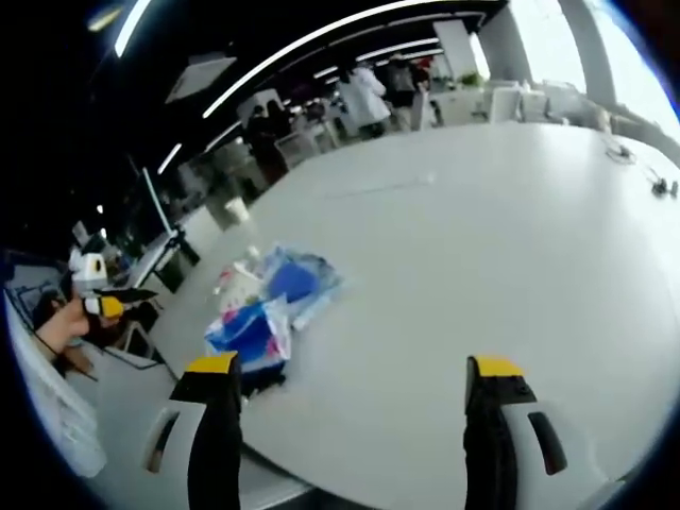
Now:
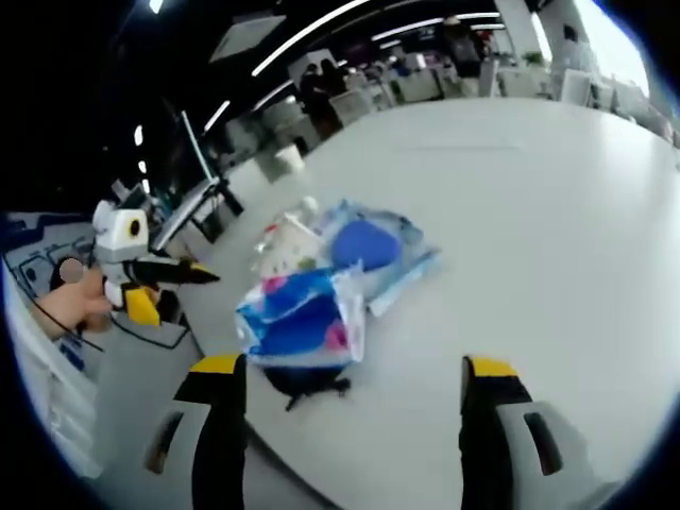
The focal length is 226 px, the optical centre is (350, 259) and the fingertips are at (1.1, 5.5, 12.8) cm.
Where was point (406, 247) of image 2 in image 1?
[321, 280]
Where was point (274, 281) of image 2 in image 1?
[229, 313]
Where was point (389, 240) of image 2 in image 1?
[309, 276]
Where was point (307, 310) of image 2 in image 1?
[251, 330]
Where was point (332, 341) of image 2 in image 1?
[269, 350]
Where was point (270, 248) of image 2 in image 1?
[224, 290]
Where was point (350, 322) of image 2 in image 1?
[278, 335]
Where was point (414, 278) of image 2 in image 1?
[325, 302]
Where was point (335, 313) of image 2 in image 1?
[267, 330]
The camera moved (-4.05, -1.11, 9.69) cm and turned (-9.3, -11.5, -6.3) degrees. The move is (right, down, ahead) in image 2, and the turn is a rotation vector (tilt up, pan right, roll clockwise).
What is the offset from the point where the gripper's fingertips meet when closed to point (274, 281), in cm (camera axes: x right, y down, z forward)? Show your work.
Same point in image 1: (229, 313)
Lens distortion: too large to triangulate
Depth by eye ~ 26.2 cm
Right of the camera ~ -9.2 cm
Down from the camera ~ 2.7 cm
From the fingertips = (right, down, depth) - fingertips = (-9.2, 2.7, 26.2) - (1.1, 5.5, 12.8) = (-10.3, -2.8, 13.4) cm
Would the fingertips close on that exact spot? no
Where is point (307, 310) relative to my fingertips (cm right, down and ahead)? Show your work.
Same point in image 1: (251, 330)
Lens distortion: too large to triangulate
Depth by eye ~ 19.3 cm
Right of the camera ~ -3.8 cm
Down from the camera ~ 4.6 cm
From the fingertips = (right, down, depth) - fingertips = (-3.8, 4.6, 19.3) - (1.1, 5.5, 12.8) = (-4.9, -0.9, 6.5) cm
Would the fingertips close on that exact spot? no
